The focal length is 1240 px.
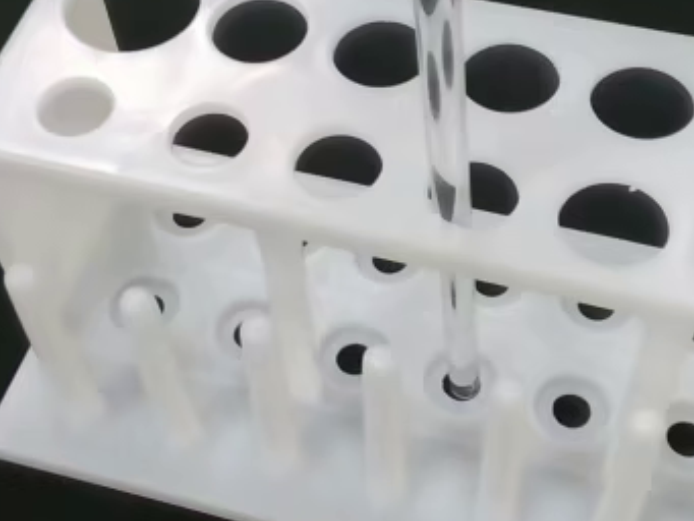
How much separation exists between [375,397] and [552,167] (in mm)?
61

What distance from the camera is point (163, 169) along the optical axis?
10.02 inches

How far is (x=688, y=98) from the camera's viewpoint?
0.261m

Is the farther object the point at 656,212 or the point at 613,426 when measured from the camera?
the point at 613,426

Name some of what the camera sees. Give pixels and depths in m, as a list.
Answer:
- rod (436, 45): 0.201 m

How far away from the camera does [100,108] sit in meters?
0.272

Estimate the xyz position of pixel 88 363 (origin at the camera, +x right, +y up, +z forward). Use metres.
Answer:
(-0.064, -0.025, 0.308)

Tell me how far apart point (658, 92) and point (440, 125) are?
7.2 centimetres

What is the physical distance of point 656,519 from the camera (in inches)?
11.57

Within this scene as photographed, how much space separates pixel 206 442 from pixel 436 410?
0.058 metres

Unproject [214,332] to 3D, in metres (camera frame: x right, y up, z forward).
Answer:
(-0.035, -0.019, 0.330)

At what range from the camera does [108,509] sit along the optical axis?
12.20 inches

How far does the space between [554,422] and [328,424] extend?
0.056m

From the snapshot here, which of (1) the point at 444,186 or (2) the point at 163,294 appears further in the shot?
(2) the point at 163,294

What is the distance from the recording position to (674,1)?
0.396 meters

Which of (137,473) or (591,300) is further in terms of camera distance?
(137,473)

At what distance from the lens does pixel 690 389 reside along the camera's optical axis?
0.312 meters

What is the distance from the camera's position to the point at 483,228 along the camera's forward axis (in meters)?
0.243
